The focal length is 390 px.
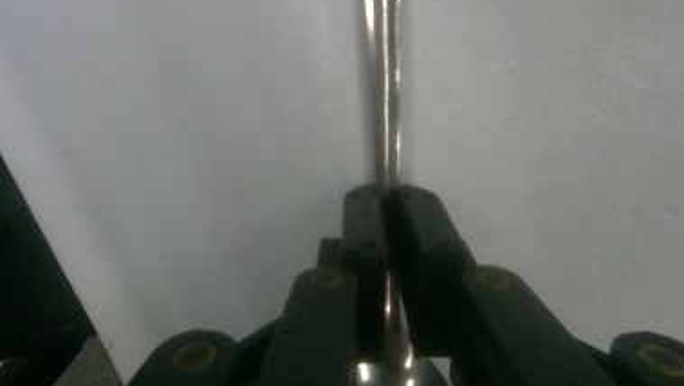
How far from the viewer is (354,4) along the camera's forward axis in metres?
0.096

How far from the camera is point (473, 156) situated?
103 millimetres

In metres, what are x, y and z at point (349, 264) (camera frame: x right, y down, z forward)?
(0.001, 0.013, 0.073)

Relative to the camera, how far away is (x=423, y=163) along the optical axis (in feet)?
0.342

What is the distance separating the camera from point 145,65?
0.332 ft

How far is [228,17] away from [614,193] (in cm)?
11.2

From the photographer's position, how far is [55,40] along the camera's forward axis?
0.100 meters

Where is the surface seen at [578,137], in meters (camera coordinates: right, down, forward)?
(0.063, -0.015, 0.101)

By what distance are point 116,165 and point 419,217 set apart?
0.083m

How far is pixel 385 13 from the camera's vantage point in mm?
96

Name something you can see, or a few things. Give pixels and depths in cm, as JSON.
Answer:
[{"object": "slim metal utensil", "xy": [385, 82], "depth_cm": 10.0}]

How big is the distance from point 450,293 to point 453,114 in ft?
0.162

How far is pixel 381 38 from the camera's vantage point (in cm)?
9.8

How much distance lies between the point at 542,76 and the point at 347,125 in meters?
0.051

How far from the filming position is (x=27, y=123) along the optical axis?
0.105 metres
